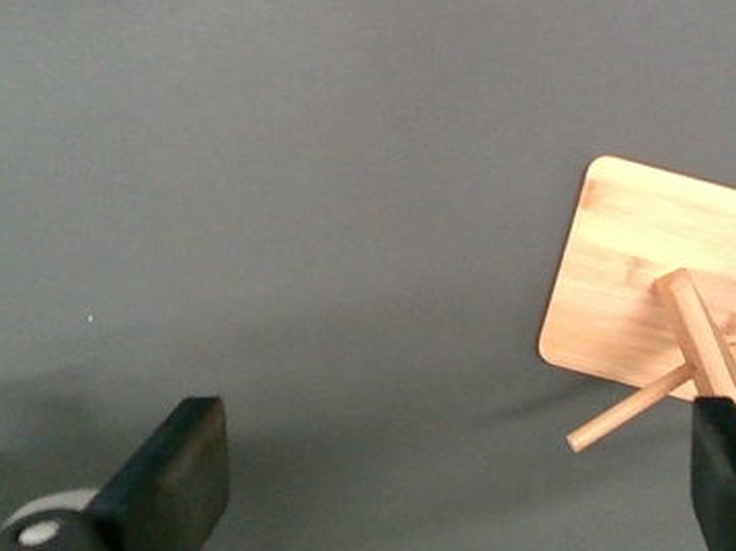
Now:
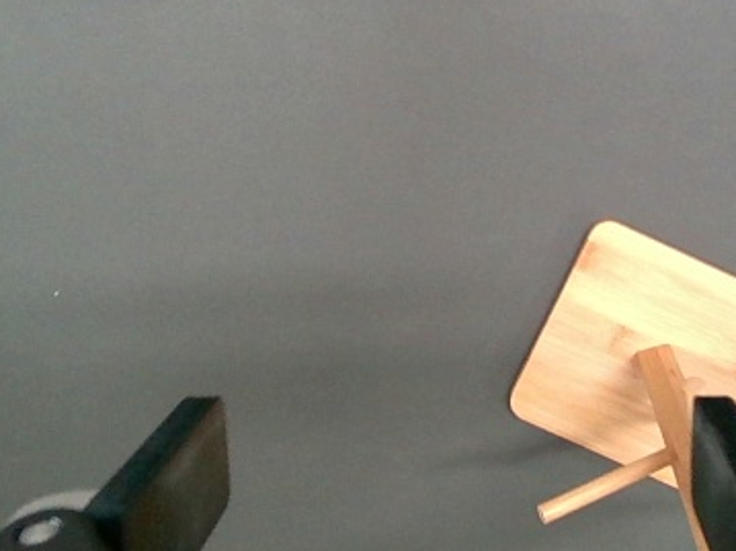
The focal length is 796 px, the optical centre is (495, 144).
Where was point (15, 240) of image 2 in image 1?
[41, 274]
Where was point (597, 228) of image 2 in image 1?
[594, 165]
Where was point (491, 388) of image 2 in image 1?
[518, 339]
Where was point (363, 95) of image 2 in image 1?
[343, 75]
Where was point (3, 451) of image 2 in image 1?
[68, 475]
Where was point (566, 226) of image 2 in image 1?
[564, 168]
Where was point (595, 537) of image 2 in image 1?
[646, 468]
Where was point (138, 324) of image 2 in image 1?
[171, 334]
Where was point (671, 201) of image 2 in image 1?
[662, 126]
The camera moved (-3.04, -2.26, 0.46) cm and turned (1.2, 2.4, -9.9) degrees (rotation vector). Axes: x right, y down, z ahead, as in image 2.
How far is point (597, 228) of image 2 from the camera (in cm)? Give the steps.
In image 1: (594, 165)
Lens distortion: small
Corrected for the turn = (594, 165) rotated by (-1.2, -2.4, 9.9) degrees = (554, 195)
Parallax in x = 554 - 597 = -43 px
Pixels from centre = 554 - 495 = 59 px
Depth = (focal length · move right - pixels from centre · move ahead) / parallax = (796 · (-3.04) - 59 · 0.46) / (-43) = (-2419.84 - 27.14) / (-43) = -2446.98 / (-43) = 56.9 cm
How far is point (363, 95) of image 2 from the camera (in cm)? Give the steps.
In image 1: (343, 75)
Lens distortion: small
Corrected for the turn = (343, 75) rotated by (-1.2, -2.4, 9.9) degrees = (321, 63)
Parallax in x = 321 - 363 = -42 px
Pixels from centre = 321 - 495 = -174 px
Depth = (focal length · move right - pixels from centre · move ahead) / parallax = (796 · (-3.04) - (-174) · 0.46) / (-42) = (-2419.84 - (-80.04)) / (-42) = -2339.8 / (-42) = 55.7 cm
